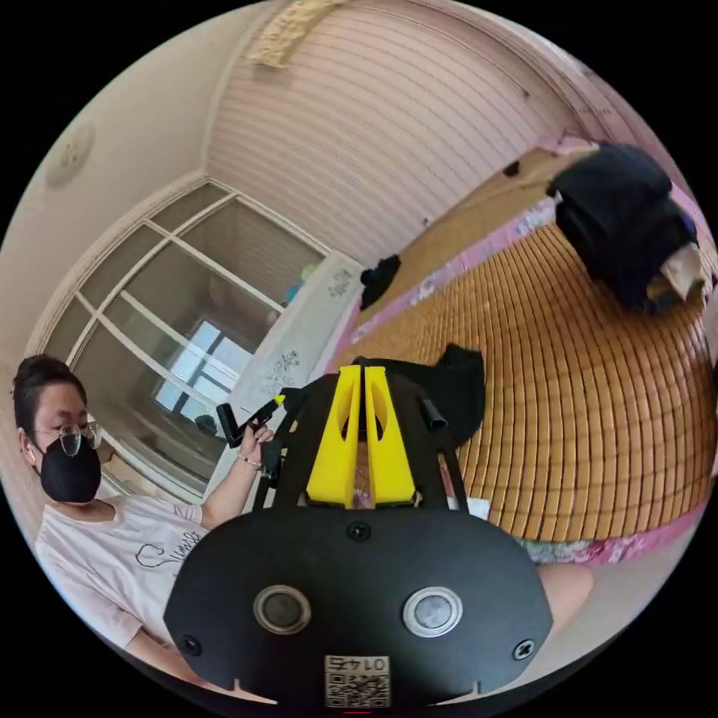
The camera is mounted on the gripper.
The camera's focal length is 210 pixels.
- Depth estimate for pixel [393, 210], please. Use metres.
- 1.36 m.
- depth from camera for pixel [448, 244]
Use metres.
- 0.88 m.
- Length of the straight line joining pixel [448, 244] and pixel [393, 210]? Use metres.
- 0.80 m.
- Along the viewing direction, how far away is pixel [344, 318]? Use metres.
- 1.67 m.
- Pixel [511, 467] is it farther from camera than pixel [215, 471]? Reply YES or NO.
- NO.
